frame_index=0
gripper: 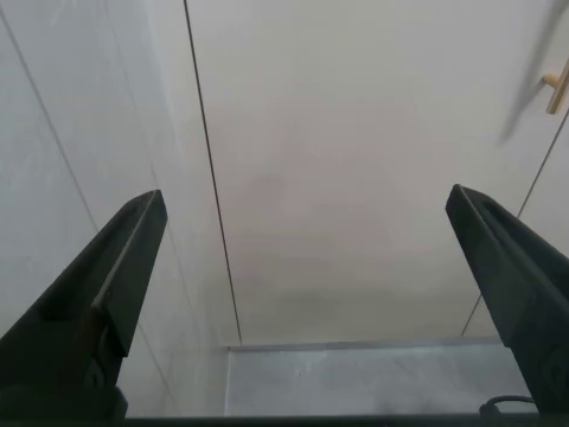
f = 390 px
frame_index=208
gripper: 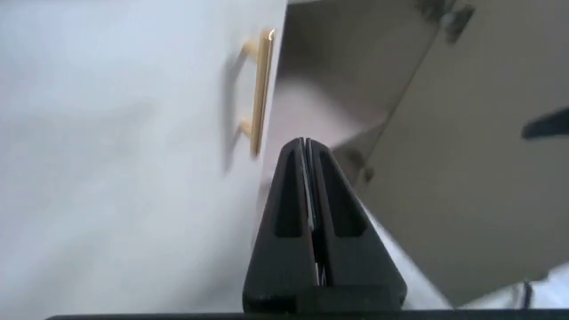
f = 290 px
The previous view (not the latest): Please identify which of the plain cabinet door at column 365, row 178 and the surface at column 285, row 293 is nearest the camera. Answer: Pretty sure it's the plain cabinet door at column 365, row 178.
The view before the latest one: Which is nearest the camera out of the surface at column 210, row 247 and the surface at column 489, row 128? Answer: The surface at column 489, row 128 is closest.
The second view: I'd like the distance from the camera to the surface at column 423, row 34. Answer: Maybe 58.3 cm.
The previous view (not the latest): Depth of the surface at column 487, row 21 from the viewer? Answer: Approximately 36.5 cm.
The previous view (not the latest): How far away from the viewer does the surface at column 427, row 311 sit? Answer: Depth: 68.2 cm.
